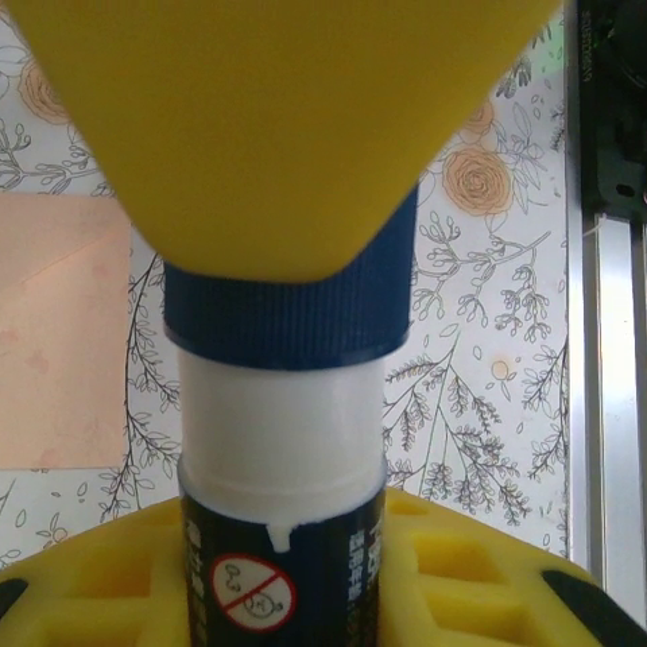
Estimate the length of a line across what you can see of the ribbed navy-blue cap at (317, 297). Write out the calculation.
True size ≈ 2.5 cm
Opposite edges: (173, 340), (410, 270)
Size in the image = √((410 − 173)² + (340 − 270)²) = 247 px
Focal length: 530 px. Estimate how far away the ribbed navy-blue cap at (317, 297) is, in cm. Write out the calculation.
Depth = focal length × true size ÷ size in the image = 530 × 2.5 ÷ 247 = 5.4 cm
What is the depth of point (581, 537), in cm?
23.8
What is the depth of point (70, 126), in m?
0.23
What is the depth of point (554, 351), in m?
0.26
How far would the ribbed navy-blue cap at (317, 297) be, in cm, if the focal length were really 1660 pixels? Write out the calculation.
Depth = focal length × true size ÷ size in the image = 1660 × 2.5 ÷ 247 = 16.8 cm
